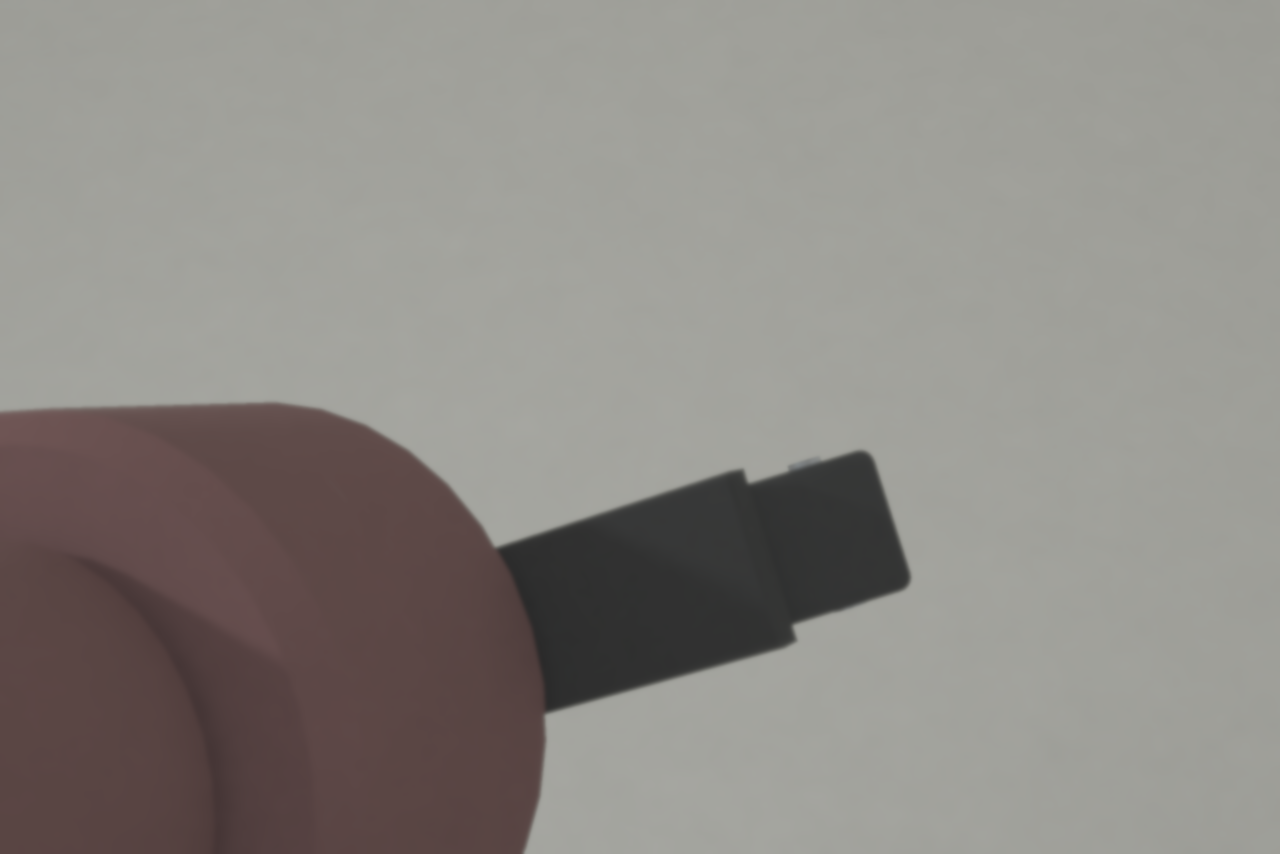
<question>From where the camera sits, does pixel column 431, row 603 lie nearer than pixel column 1023, row 431? Return a boolean.</question>
<answer>true</answer>
<question>distance from camera to pixel column 535, row 851?</question>
<answer>124 cm</answer>
<question>closer to camera: pixel column 12, row 386 or pixel column 489, row 198?</question>
<answer>pixel column 12, row 386</answer>
